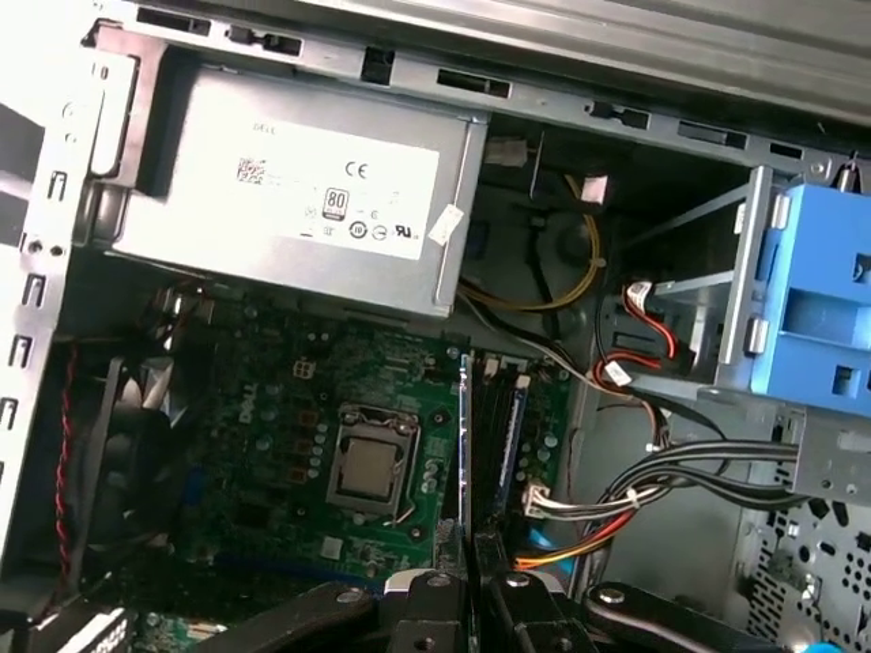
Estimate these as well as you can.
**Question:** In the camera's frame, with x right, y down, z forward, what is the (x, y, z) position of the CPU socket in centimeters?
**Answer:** -3.6, 6.8, 34.0

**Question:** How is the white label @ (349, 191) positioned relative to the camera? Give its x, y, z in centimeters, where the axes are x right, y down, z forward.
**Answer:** -3.2, -5.4, 20.6

